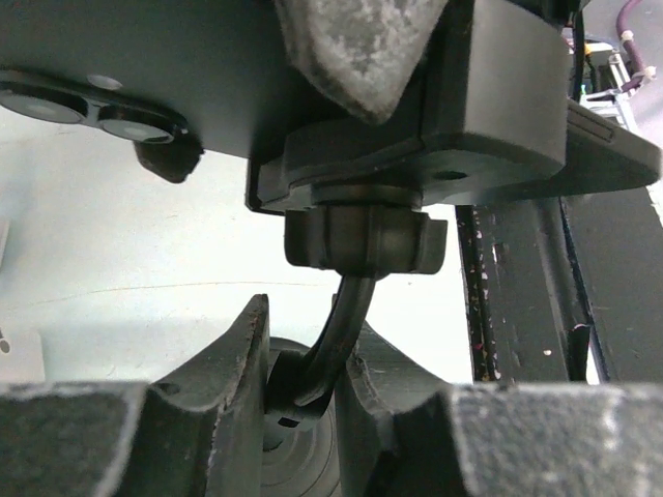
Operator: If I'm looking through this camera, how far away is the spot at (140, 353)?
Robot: approx. 30.9 centimeters
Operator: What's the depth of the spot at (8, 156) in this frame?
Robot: approx. 44.9 centimeters
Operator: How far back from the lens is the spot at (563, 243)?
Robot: approx. 30.8 centimeters
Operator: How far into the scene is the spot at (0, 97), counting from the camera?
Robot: approx. 8.3 centimeters
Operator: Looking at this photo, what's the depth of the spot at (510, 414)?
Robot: approx. 3.3 centimeters
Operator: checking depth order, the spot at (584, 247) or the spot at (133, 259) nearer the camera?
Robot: the spot at (584, 247)
